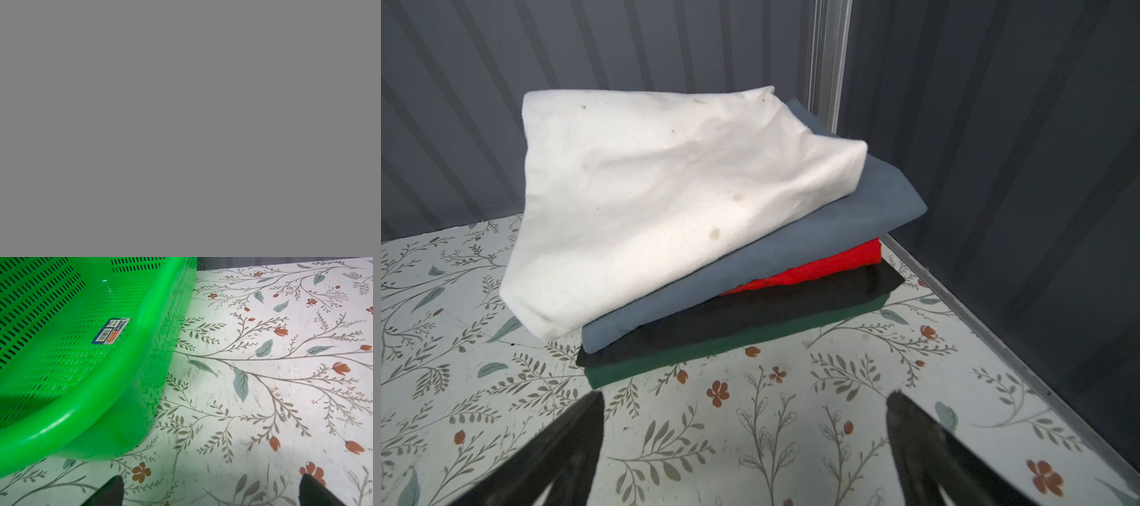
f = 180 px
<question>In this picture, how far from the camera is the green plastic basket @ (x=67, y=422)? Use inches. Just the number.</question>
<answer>2.8</answer>
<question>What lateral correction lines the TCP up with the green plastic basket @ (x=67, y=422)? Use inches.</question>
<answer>left: 2.2</answer>
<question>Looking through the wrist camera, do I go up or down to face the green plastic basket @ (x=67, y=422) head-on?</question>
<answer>up</answer>
